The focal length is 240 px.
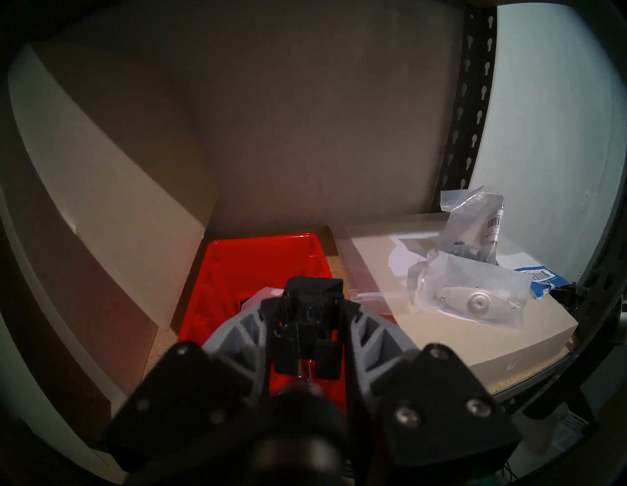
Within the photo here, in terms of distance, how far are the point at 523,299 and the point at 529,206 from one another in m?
0.484

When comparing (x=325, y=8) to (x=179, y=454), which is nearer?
(x=179, y=454)

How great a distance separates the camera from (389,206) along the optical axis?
1.412 feet

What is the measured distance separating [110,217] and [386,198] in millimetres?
397

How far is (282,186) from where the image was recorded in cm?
37.8

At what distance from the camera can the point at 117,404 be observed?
0.151m

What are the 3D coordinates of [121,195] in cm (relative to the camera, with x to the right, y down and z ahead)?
(-11.0, -2.7, 12.3)

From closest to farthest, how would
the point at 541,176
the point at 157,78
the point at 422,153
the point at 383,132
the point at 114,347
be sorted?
1. the point at 114,347
2. the point at 157,78
3. the point at 383,132
4. the point at 422,153
5. the point at 541,176

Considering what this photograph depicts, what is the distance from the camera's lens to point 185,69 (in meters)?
0.268

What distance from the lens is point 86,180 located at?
0.322ft

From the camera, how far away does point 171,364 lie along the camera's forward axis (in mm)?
68

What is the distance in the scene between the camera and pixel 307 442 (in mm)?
47

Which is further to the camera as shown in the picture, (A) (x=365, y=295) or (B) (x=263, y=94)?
(B) (x=263, y=94)

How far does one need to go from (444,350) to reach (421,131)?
38.6cm

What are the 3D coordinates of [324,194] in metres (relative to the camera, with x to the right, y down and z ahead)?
(0.023, -0.080, 0.398)

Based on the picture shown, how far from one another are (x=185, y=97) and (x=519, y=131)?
1.911 ft

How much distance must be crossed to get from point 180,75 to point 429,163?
404 millimetres

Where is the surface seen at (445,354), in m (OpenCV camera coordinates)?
(0.045, 0.038, 0.074)

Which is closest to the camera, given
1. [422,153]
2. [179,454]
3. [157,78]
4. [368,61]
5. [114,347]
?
[179,454]

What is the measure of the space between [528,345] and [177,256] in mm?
273

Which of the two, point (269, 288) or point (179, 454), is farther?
point (269, 288)

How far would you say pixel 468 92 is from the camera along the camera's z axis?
32.3cm

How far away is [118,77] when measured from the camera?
0.144 metres
